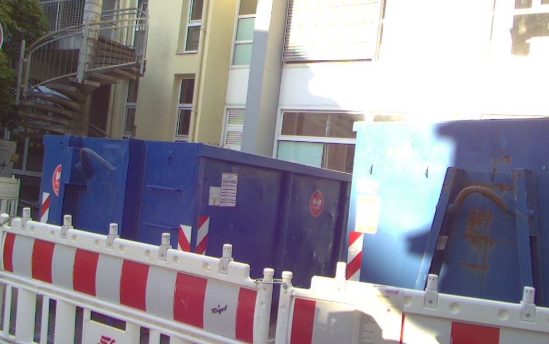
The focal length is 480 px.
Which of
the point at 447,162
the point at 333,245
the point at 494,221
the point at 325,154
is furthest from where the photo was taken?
the point at 325,154

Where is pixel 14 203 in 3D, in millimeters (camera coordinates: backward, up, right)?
(-10570, -678, -5633)

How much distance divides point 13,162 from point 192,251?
9931mm

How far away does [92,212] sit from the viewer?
15.8ft

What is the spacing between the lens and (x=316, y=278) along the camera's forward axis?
5.68m

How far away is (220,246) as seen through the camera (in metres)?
4.31

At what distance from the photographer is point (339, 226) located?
6.01 m

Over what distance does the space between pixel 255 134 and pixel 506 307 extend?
8524 mm

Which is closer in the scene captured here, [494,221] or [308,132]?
[494,221]

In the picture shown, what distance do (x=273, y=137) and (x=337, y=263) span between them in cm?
624

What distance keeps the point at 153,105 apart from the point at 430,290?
34.5ft

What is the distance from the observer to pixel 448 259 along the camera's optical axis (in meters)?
3.47

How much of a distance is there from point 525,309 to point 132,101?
1247cm

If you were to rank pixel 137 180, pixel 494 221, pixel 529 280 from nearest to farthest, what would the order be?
pixel 529 280
pixel 494 221
pixel 137 180

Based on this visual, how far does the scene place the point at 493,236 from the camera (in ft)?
10.7

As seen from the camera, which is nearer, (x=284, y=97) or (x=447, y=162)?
(x=447, y=162)

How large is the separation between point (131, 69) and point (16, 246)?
415 cm

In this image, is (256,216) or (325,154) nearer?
(256,216)

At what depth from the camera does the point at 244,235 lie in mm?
4559

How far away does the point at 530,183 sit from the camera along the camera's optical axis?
3.03 m

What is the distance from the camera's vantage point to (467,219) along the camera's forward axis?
11.2 feet

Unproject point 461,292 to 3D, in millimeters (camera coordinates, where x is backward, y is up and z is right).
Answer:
(-3361, -822, 1332)

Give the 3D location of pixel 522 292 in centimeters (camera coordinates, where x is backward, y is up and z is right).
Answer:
(-307, -75, 162)
